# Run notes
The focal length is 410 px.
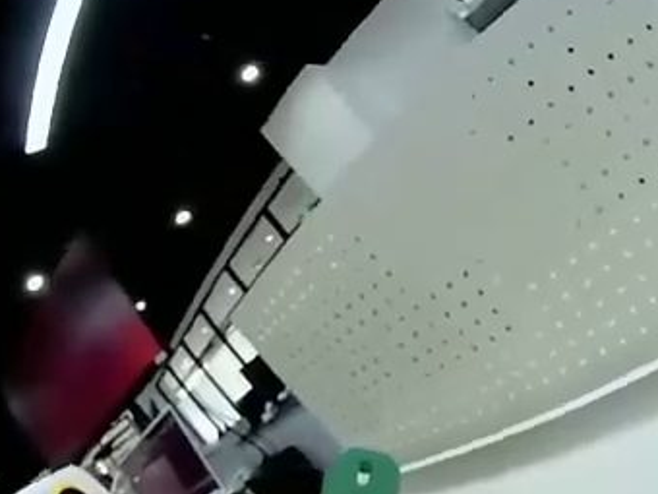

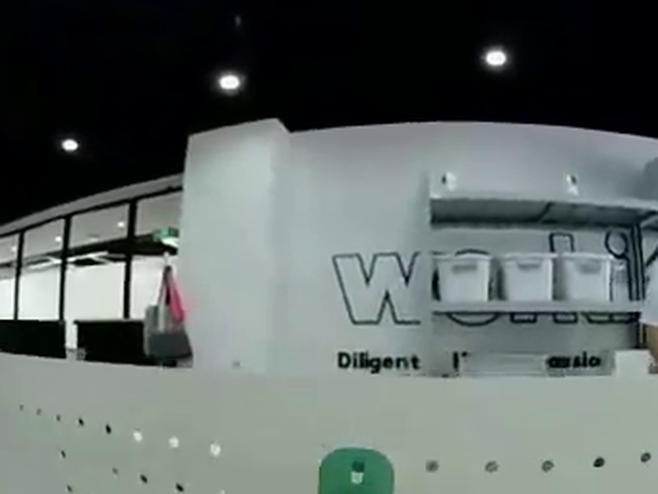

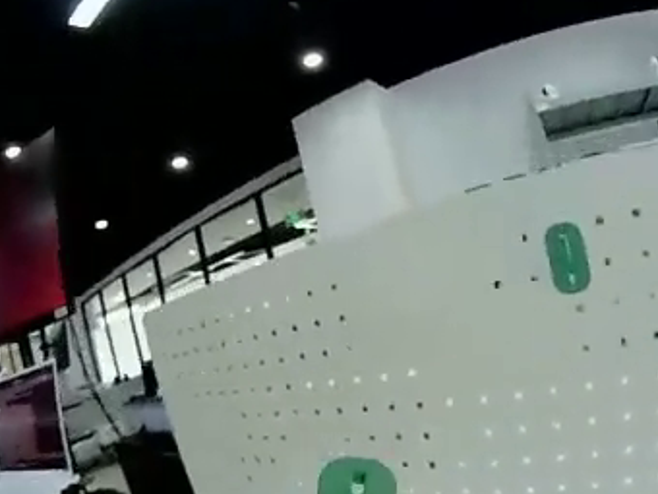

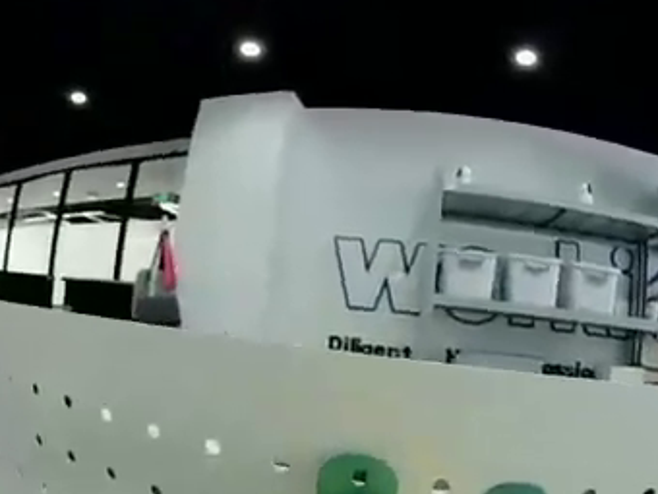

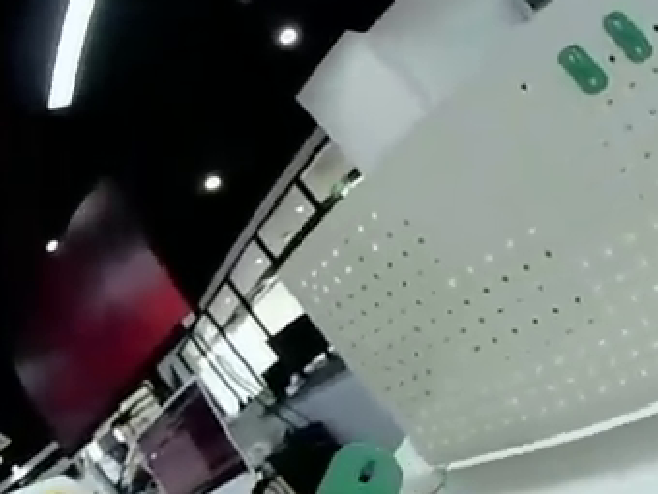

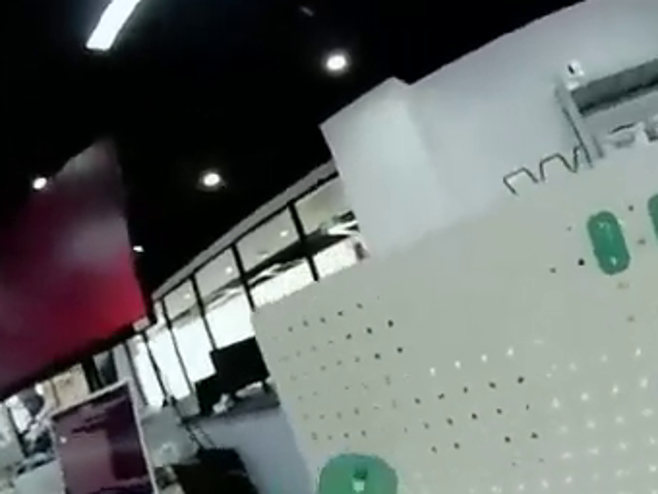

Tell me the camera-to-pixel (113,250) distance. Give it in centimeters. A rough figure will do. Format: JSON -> {"value_cm": 60}
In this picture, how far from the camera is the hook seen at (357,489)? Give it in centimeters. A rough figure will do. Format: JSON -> {"value_cm": 11}
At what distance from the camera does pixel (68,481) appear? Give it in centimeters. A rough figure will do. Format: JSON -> {"value_cm": 68}
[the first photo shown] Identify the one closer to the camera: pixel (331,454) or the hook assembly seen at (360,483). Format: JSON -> {"value": "hook assembly seen at (360,483)"}
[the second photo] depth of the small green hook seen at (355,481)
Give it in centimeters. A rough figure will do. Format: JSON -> {"value_cm": 11}
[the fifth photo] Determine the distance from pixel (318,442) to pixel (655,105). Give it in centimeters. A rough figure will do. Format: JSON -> {"value_cm": 259}
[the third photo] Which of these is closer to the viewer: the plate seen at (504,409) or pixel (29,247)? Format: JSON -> {"value": "plate seen at (504,409)"}
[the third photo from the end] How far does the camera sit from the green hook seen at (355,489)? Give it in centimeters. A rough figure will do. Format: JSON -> {"value_cm": 11}
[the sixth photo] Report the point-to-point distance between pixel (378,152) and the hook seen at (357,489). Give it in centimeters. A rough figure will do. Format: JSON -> {"value_cm": 288}
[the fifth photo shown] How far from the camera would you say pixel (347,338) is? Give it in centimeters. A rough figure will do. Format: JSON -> {"value_cm": 53}
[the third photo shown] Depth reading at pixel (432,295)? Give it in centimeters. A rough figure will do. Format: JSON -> {"value_cm": 28}
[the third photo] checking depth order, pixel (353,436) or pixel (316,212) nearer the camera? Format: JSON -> {"value": "pixel (353,436)"}
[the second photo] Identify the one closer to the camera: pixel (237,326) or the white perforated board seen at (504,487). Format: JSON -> {"value": "white perforated board seen at (504,487)"}
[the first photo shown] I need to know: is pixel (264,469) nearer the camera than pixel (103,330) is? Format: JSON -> {"value": false}
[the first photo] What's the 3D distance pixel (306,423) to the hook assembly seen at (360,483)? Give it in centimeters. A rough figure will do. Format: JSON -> {"value_cm": 250}
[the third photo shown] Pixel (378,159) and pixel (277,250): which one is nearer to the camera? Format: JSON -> {"value": "pixel (378,159)"}
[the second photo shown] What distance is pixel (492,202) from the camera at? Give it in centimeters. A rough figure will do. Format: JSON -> {"value_cm": 205}
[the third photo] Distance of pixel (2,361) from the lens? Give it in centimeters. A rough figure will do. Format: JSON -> {"value_cm": 369}
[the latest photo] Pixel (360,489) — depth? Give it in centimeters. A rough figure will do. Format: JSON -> {"value_cm": 11}
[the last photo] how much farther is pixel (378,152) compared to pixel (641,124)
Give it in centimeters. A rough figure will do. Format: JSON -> {"value_cm": 129}
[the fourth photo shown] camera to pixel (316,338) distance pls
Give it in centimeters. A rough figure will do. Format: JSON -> {"value_cm": 257}
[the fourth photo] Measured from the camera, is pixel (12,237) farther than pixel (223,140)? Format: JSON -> {"value": true}
